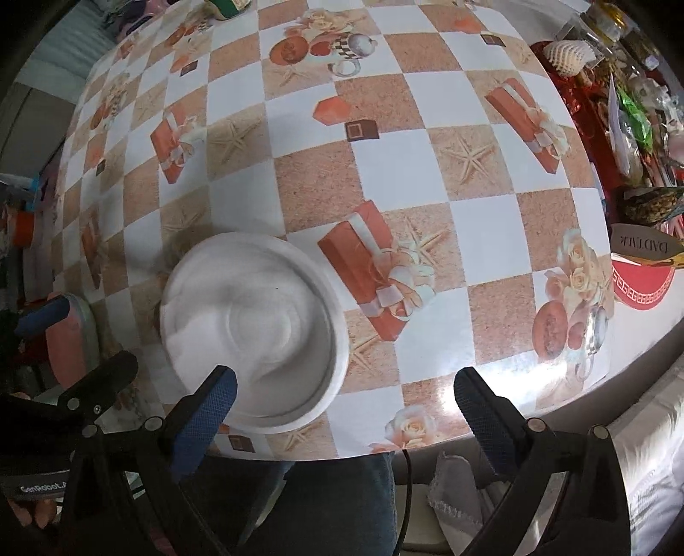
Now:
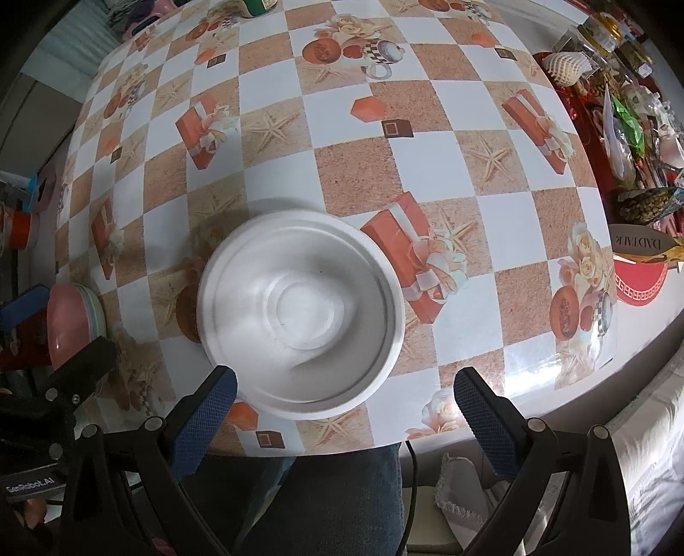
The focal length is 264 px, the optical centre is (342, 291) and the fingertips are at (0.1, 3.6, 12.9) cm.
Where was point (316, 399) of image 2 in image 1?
[270, 414]
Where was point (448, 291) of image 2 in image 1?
[412, 308]
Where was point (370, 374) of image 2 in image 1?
[317, 394]
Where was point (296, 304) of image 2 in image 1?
[255, 319]
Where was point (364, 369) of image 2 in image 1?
[313, 389]
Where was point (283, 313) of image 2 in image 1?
[243, 327]
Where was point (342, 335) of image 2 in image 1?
[299, 350]
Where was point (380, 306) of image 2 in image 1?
[326, 326]
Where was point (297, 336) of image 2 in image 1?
[258, 350]
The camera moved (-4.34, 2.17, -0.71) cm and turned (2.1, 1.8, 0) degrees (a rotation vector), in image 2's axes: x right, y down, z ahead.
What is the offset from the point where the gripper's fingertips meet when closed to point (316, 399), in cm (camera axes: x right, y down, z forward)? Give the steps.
Same point in image 1: (270, 414)
Lens distortion: too large to triangulate
Depth ~ 19.0 cm
Right of the camera ~ -2.1 cm
Down from the camera ~ 8.3 cm
From the fingertips = (right, down, depth) - fingertips = (-2.1, 8.3, 19.0) - (0.1, 3.6, 12.9) = (-2.2, 4.7, 6.1) cm
Would closing now pinch that exact spot? no
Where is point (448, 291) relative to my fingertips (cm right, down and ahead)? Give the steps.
Same point in image 1: (412, 308)
Lens distortion: too large to triangulate
Depth ~ 22.6 cm
Right of the camera ~ 9.6 cm
Down from the camera ~ 0.1 cm
From the fingertips = (right, down, depth) - fingertips = (9.6, 0.1, 22.6) - (0.1, 3.6, 12.9) = (9.5, -3.5, 9.7) cm
Would closing now pinch that exact spot? no
